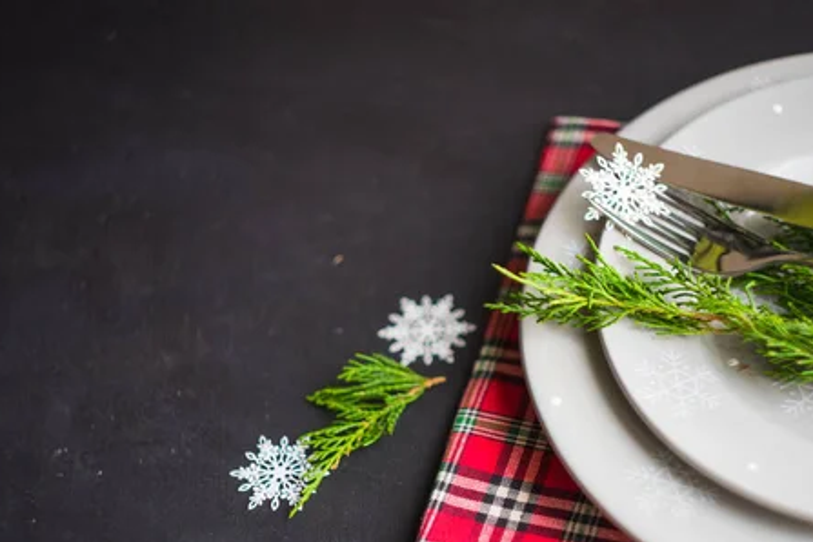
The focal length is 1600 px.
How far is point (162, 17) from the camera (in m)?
0.79
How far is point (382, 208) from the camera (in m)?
0.69
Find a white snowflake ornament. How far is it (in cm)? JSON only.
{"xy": [426, 330], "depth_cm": 64.0}
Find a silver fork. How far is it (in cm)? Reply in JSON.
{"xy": [724, 244], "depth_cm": 57.2}
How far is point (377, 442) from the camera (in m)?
0.61
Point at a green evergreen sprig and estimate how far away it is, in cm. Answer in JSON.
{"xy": [359, 413], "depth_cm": 60.6}
